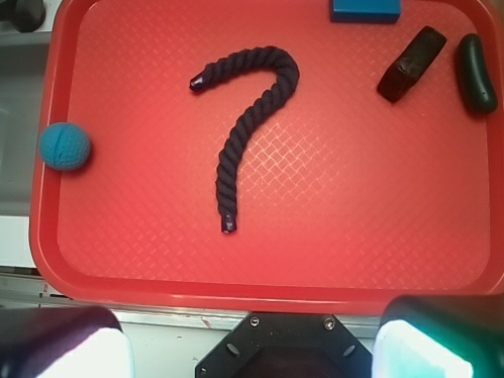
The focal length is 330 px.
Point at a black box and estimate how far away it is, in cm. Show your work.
Pixel: (412, 64)
Edge pixels: (384, 96), (438, 33)
Apparent size = √((438 - 384)² + (96 - 33)²) = 83 px
True size ≈ 6.3 cm
Depth = focal length · true size / apparent size = 330 · 6.3 / 83 = 25.0 cm
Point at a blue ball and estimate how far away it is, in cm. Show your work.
Pixel: (66, 148)
Edge pixels: (39, 147), (91, 147)
Apparent size = 91 - 39 = 52 px
True size ≈ 4.0 cm
Depth = focal length · true size / apparent size = 330 · 4.0 / 52 = 25.4 cm
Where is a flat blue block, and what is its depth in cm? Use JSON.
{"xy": [365, 4], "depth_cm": 28.7}
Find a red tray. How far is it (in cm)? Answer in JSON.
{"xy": [137, 253], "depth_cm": 28.7}
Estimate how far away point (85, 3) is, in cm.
30.8
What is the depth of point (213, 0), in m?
0.306
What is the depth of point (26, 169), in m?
0.304
